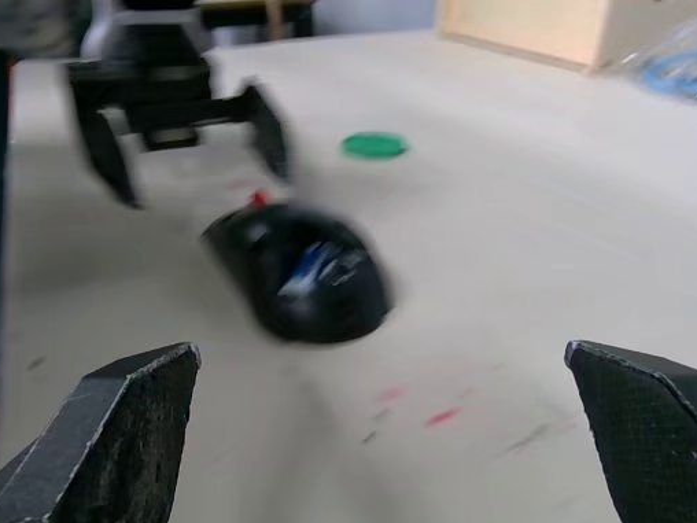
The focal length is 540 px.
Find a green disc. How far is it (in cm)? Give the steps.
Location: (364, 144)
Opposite edges: (342, 145), (406, 145)
Size in the image = 406 − 342 = 64 px
Actual size ≈ 5.0 cm
Distance = focal length × actual size ÷ size in the image = 540 × 5.0 ÷ 64 = 42.2 cm
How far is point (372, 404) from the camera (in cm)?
19.0
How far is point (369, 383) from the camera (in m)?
0.20
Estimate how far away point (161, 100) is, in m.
0.29
